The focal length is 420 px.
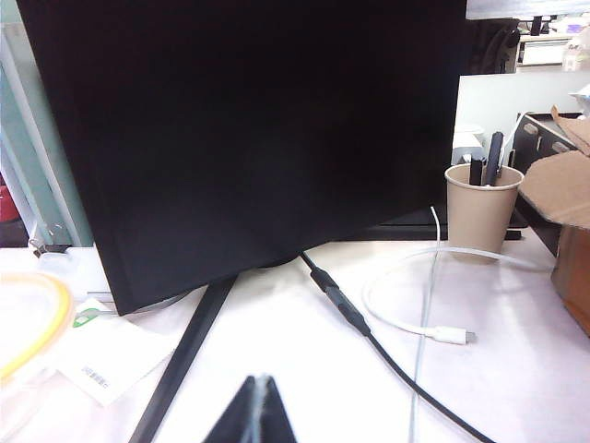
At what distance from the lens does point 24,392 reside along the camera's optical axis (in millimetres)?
326

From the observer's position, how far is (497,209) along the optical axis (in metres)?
0.42

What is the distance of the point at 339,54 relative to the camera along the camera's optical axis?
0.34m

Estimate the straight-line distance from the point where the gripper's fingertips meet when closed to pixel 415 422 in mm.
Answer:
227

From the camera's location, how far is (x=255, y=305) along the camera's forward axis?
0.41 metres

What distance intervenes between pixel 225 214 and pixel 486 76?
445 millimetres

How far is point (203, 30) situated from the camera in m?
0.28

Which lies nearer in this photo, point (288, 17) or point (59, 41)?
point (59, 41)

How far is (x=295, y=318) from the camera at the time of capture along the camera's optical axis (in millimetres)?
388

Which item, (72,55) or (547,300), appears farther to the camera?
(547,300)

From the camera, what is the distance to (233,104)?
12.39 inches

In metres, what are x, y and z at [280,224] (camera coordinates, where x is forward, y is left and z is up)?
(0.381, 0.020, -0.002)

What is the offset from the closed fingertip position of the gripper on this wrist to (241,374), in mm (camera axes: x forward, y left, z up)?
(236, 39, -81)

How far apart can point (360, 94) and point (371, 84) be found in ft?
0.05

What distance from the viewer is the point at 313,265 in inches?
16.85

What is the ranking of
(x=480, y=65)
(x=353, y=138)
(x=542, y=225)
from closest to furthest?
(x=353, y=138) < (x=542, y=225) < (x=480, y=65)

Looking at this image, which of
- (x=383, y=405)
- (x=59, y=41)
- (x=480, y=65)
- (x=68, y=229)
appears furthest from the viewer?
(x=480, y=65)

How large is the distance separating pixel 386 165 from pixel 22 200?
380mm

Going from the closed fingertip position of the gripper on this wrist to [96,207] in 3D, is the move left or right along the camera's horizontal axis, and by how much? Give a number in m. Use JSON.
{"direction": "left", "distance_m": 0.134}

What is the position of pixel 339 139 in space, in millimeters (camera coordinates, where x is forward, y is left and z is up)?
(378, -33, 75)

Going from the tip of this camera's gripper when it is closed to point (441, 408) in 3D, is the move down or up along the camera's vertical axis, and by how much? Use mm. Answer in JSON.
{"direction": "down", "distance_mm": 89}

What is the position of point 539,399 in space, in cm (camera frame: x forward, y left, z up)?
(29.2, -16.5, -12.3)

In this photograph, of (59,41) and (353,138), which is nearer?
(59,41)

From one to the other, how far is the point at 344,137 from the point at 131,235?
0.651ft

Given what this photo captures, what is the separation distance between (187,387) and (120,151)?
18.1 centimetres

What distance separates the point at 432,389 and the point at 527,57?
48.1 cm

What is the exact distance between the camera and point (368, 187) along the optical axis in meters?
0.42
